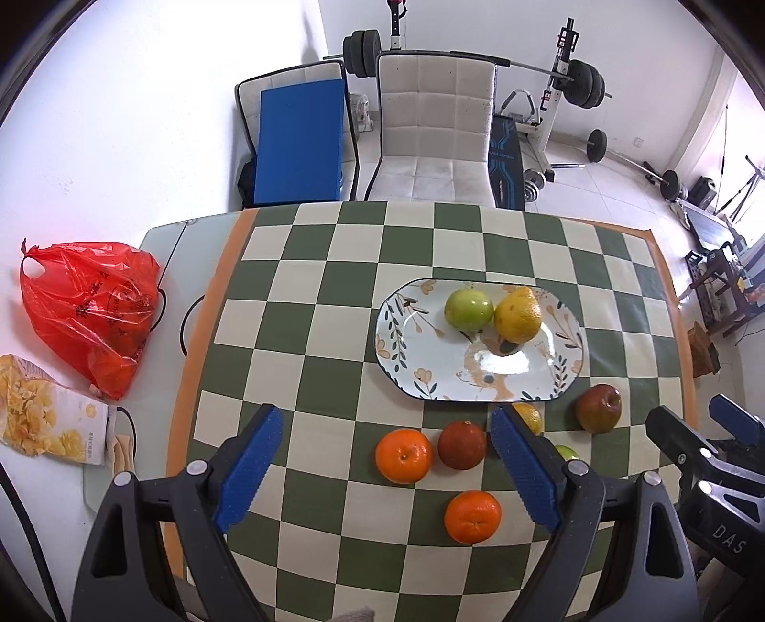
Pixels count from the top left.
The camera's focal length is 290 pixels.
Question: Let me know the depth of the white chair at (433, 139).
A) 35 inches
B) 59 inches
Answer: A)

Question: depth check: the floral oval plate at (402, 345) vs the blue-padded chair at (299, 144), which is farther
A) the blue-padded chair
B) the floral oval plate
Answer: A)

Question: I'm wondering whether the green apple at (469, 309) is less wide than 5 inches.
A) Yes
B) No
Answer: A)

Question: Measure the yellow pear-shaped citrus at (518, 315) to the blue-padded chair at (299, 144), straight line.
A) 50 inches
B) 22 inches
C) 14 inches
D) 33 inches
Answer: D)

